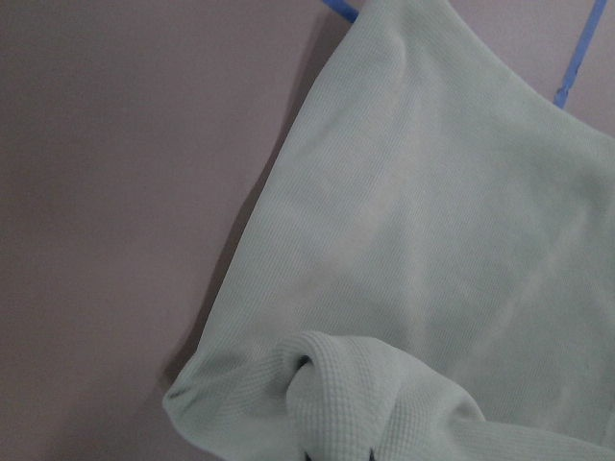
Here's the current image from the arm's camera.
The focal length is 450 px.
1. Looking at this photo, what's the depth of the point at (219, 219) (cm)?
26.9
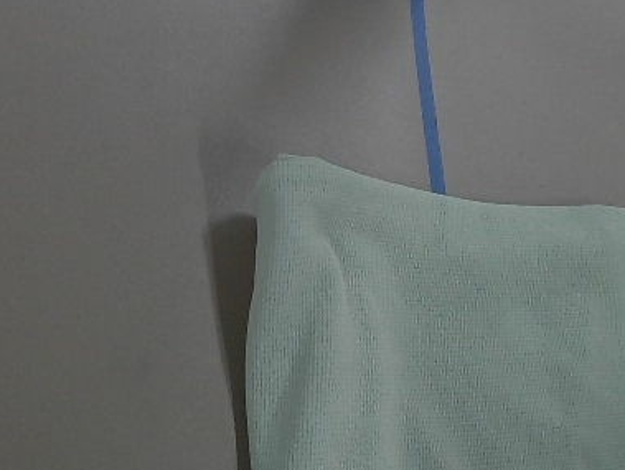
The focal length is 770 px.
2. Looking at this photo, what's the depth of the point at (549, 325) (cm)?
45.1
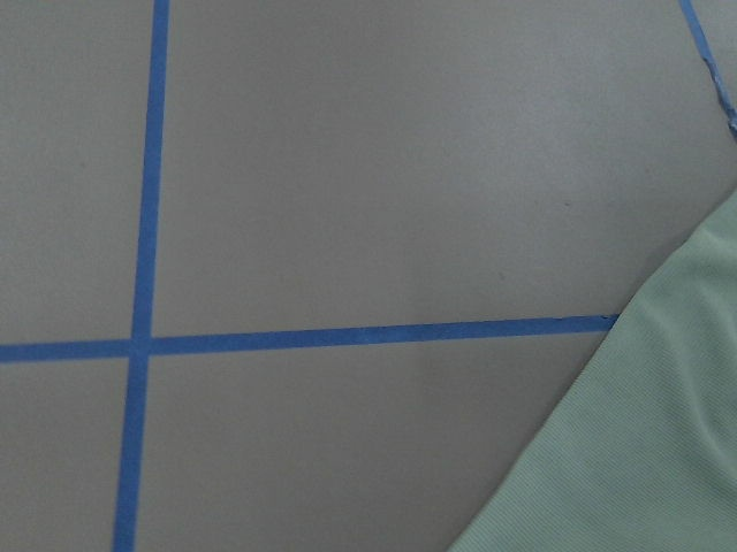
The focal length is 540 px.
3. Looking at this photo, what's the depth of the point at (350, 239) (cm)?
31.8
